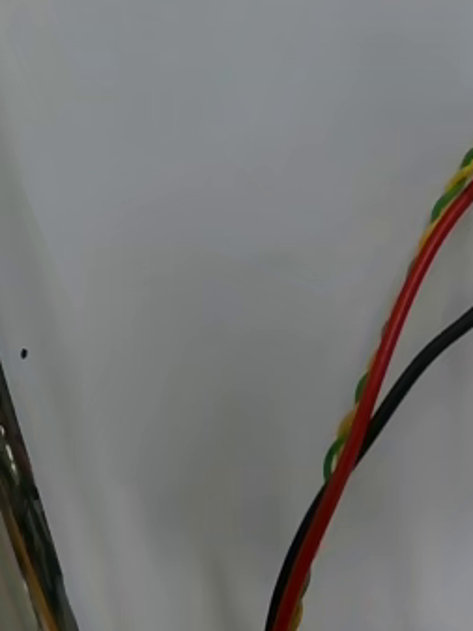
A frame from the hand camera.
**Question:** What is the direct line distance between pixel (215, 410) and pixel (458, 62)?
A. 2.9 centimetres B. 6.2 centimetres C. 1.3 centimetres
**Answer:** B

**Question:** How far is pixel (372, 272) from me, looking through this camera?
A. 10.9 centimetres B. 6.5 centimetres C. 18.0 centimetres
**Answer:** A

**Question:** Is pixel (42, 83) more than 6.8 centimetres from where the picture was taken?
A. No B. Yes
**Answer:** B

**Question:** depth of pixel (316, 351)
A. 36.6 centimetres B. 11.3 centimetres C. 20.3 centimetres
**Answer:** B

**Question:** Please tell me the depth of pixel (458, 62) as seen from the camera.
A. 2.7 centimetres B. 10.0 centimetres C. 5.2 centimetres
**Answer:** B

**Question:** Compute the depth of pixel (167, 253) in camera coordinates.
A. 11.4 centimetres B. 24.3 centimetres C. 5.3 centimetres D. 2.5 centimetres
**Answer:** A

